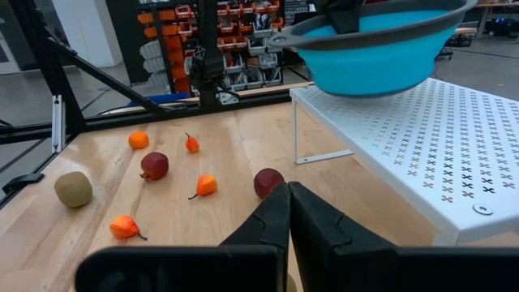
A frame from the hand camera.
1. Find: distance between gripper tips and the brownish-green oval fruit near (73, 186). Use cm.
42.5 cm.
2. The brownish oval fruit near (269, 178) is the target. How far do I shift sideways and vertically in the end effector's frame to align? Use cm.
Right by 0.2 cm; down by 12.1 cm.
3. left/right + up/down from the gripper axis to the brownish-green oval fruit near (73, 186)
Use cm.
Left by 30.2 cm; down by 14.5 cm.
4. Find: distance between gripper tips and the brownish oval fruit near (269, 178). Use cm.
27.5 cm.
